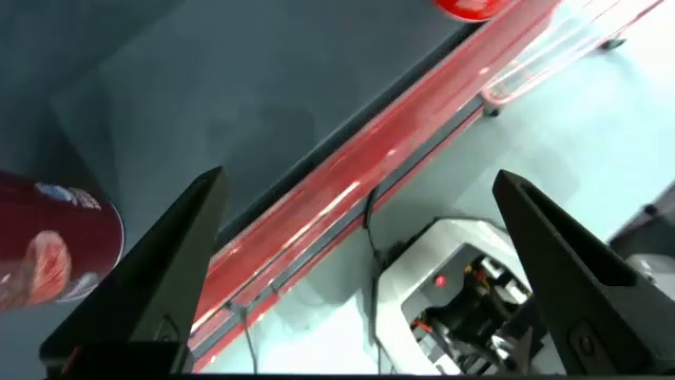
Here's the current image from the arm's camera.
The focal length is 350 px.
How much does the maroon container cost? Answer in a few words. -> Can't tell from the photo.
the depth at the spot at 271,72 in mm? Leave out the unit. -> 229
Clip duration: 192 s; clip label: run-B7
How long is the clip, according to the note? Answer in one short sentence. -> The clip lasts 192 s.
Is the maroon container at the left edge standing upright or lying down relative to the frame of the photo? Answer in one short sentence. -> It appears tilted onto its side in the frame.
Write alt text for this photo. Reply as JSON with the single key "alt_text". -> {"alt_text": "Wrist camera view between two black gripper fingers, showing a dark grey surface with a red edge, a maroon container at the left, and a white-framed device with exposed wiring on the pale floor."}
